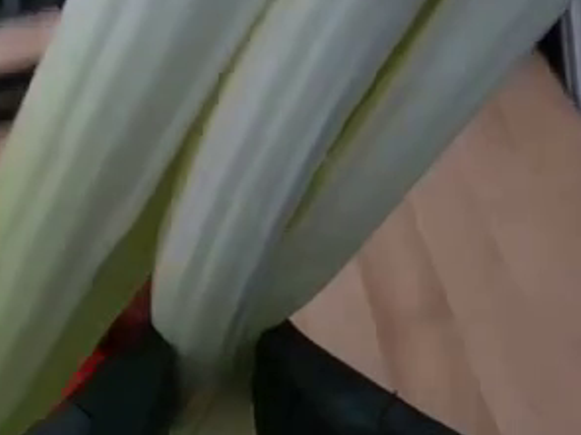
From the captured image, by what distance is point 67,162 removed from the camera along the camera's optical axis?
0.267ft

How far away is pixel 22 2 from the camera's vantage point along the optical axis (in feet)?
7.600

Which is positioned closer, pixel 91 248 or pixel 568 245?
pixel 91 248

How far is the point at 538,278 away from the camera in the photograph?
0.468m

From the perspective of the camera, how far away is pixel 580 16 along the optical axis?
57.4 cm

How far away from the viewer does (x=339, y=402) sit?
0.250ft

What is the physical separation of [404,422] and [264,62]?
4.5 centimetres

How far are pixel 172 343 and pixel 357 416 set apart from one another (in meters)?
0.031

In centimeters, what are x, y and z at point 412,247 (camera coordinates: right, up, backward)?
(8.5, -2.2, -48.8)

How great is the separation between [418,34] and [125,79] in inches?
1.49

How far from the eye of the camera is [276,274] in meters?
0.095

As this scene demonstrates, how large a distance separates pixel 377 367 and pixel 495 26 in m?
0.358

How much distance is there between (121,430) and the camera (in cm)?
6.4

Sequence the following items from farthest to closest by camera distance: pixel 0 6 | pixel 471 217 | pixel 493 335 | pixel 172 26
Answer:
pixel 0 6
pixel 471 217
pixel 493 335
pixel 172 26

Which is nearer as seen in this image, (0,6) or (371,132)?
(371,132)

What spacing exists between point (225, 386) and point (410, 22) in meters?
0.058

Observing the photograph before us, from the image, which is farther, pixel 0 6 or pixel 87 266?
pixel 0 6

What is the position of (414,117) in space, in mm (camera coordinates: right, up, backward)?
(16, 13, -91)

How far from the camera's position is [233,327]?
9.3 cm

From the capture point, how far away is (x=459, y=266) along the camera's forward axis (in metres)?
0.475

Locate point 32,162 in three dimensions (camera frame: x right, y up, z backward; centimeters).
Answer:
(-3.5, 0.8, -8.2)

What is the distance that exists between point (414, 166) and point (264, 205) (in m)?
0.023

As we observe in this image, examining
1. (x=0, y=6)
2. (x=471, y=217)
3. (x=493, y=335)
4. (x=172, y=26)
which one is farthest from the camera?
(x=0, y=6)
